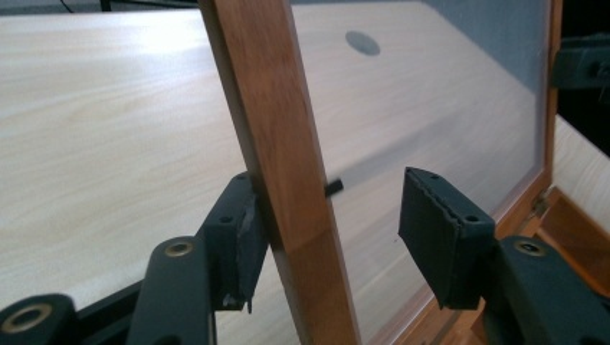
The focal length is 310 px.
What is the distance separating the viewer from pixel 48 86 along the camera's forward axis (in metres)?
0.216

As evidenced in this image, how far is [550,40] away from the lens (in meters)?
0.202

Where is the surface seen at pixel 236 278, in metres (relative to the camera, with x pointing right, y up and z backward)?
(-0.016, -0.024, -0.072)

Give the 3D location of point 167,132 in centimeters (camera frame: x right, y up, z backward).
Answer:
(-10.0, 2.9, -22.6)

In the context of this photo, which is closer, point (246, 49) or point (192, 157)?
point (246, 49)

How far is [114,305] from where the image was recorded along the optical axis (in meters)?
0.062

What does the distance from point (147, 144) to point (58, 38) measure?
0.405 ft

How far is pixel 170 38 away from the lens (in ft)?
0.936

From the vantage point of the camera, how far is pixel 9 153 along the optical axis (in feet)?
0.599

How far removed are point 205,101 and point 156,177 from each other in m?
0.082

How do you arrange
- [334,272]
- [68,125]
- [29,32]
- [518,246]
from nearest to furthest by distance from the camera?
[518,246] < [334,272] < [68,125] < [29,32]

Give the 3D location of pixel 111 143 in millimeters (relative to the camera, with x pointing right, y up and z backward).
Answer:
(-129, 20, -207)

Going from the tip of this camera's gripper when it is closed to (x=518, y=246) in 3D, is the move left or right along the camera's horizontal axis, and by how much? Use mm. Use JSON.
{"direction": "right", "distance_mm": 35}

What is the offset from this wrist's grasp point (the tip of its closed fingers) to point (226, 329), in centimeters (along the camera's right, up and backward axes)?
(-5.2, -7.7, -5.4)

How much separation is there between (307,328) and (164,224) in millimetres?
132

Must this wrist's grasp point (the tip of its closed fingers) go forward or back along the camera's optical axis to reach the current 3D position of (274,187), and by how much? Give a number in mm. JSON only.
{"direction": "back", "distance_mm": 36}

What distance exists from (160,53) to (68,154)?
121 mm

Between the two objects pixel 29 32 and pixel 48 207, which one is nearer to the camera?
pixel 48 207

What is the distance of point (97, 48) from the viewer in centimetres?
25.0

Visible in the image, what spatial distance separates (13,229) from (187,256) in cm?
16.2

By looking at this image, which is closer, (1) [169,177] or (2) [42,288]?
(2) [42,288]

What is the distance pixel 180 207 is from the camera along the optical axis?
0.649ft

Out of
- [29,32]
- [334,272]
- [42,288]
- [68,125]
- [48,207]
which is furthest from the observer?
[29,32]

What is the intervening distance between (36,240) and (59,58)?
0.147m

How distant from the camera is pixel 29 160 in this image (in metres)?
0.184

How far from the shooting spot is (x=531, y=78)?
0.660ft

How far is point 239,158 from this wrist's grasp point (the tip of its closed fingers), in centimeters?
13.5
